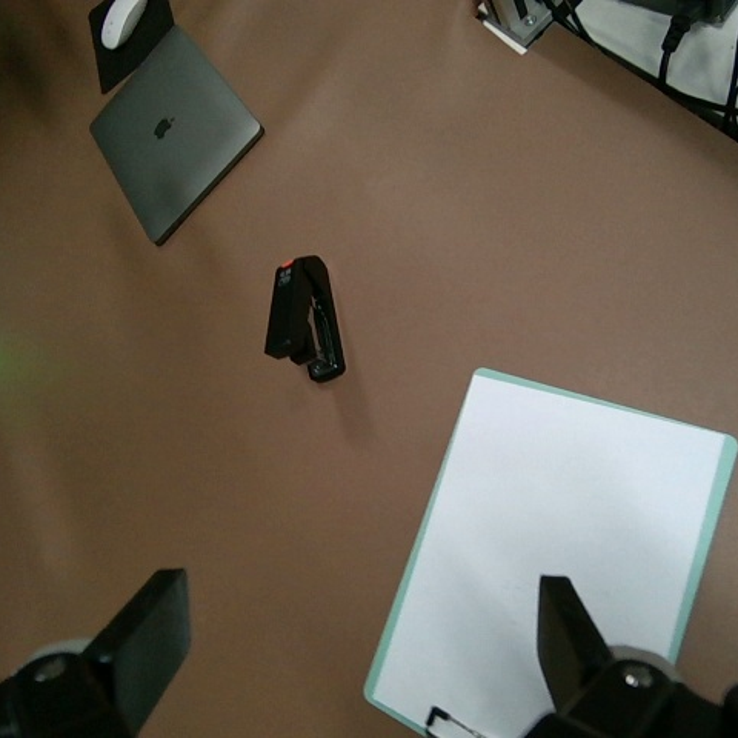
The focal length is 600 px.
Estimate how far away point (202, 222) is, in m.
0.766
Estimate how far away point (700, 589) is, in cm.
42.9
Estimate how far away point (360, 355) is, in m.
0.609
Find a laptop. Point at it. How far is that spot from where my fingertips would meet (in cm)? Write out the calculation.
Where the fingertips would meet: pixel (368, 588), depth ≈ 16.4 cm
Laptop: pixel (174, 129), depth ≈ 82.1 cm
Forward = object depth − fingertip depth = 82.1 − 16.4 = 65.7 cm
Right of the fingertips ≈ -31.4 cm
Down from the fingertips ≈ -39.6 cm
Total distance = √(forward² + right² + down²) = √(65.7² + (-31.4)² + (-39.6)²) = 82.9 cm
